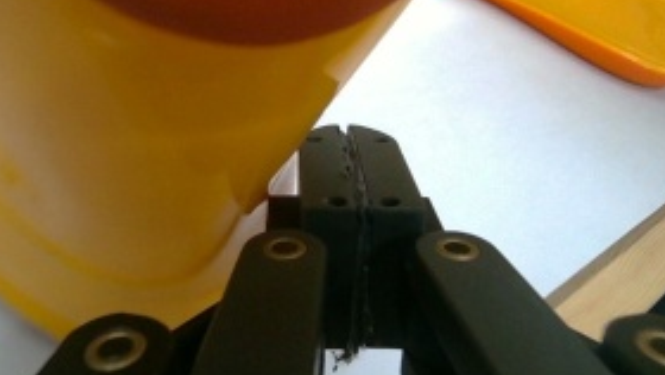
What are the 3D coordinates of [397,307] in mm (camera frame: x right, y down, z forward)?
(11, 21, 90)

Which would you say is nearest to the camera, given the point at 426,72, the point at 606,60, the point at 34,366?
the point at 34,366

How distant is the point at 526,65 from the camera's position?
25.7cm

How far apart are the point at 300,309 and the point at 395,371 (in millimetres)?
95

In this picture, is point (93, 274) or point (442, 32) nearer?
point (93, 274)

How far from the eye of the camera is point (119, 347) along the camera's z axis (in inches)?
2.44

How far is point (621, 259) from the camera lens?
0.21 metres

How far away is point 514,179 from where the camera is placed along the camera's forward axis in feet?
0.69

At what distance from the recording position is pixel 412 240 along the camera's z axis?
0.09m

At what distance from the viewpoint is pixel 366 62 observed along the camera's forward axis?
8.82 inches

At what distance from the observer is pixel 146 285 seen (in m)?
0.14

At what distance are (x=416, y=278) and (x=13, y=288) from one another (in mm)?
111

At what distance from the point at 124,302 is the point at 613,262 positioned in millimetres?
181

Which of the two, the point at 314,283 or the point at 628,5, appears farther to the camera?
the point at 628,5

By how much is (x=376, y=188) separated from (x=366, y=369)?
7.5 centimetres

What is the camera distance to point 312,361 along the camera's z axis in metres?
0.06

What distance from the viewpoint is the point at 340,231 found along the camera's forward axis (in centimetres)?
8.8

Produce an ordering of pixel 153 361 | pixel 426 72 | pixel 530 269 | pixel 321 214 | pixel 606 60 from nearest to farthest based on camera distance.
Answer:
pixel 153 361, pixel 321 214, pixel 530 269, pixel 426 72, pixel 606 60

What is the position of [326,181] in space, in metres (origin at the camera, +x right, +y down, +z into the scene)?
(-0.001, -0.001, 0.097)

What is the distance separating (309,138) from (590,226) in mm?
135

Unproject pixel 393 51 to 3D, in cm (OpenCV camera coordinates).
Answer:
(2.7, -6.2, 23.3)

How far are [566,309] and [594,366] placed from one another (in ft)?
0.47

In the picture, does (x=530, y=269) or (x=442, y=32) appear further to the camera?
(x=442, y=32)
